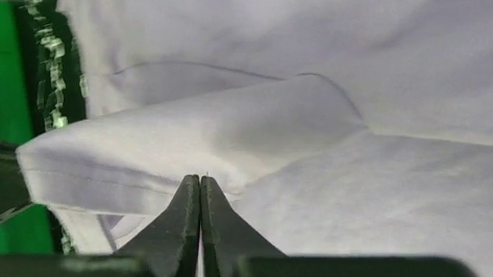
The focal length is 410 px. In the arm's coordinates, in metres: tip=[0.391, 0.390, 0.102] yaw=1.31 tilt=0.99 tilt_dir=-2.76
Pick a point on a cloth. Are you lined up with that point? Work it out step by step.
Cloth: pixel (363, 126)
Going straight down, the gripper lands at: (292, 158)
Error right in the image ≈ 0.026 m
Error up in the image ≈ 0.015 m
Image right, in the arm's axes = (cos(yaw), sin(yaw)) = (cos(1.31), sin(1.31)) = (0.258, 0.966)
Image up, in the arm's axes = (-sin(yaw), cos(yaw)) = (-0.966, 0.258)
Move = error right × image right + error up × image up = 0.026 × (0.258, 0.966) + 0.015 × (-0.966, 0.258) = (-0.008, 0.029) m
New position = tip + move = (0.391, 0.390) + (-0.008, 0.029) = (0.383, 0.419) m
Distance to move = √((-0.008)² + 0.029²) = 0.030 m
Lined up (within 0.02 m)? 0.030 ≥ 0.02, so no
